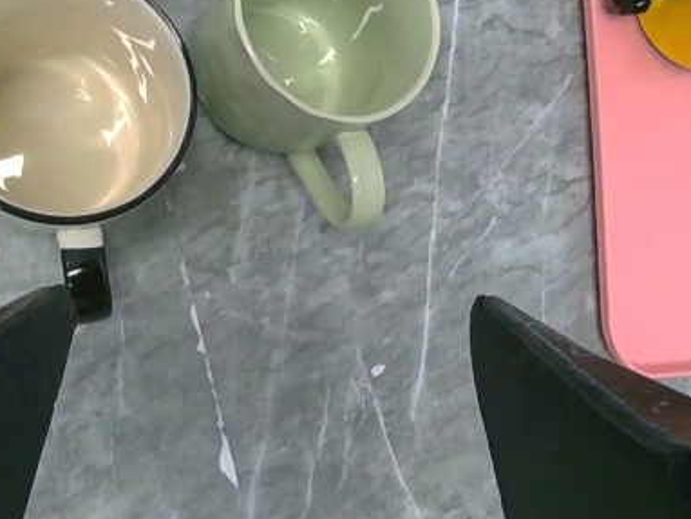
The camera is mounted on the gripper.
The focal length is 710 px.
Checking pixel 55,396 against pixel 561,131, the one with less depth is pixel 55,396.
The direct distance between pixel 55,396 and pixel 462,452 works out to 28 cm.
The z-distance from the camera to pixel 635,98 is 45 cm.
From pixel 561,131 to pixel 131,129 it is 25 cm.
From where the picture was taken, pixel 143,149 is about 30 cm away.
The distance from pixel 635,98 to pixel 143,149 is 31 cm.
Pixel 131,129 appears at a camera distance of 31 cm.
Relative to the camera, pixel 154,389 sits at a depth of 32 cm.
